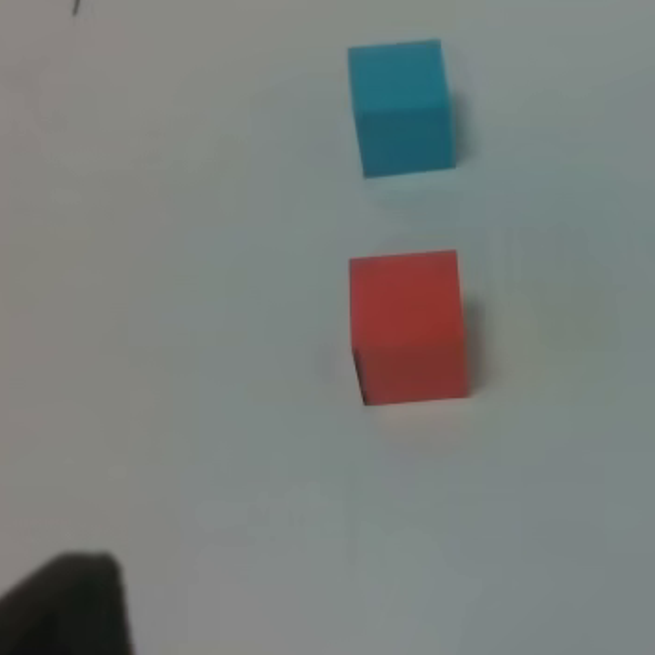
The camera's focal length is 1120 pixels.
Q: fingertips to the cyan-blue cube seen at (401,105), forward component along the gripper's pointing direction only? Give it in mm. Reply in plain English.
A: The approach depth from the fingertips to the cyan-blue cube seen at (401,105) is about 360 millimeters.
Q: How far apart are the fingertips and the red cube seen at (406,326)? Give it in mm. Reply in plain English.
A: The distance separating the red cube seen at (406,326) from the fingertips is 272 millimeters.
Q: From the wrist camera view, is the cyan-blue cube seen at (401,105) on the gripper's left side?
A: yes
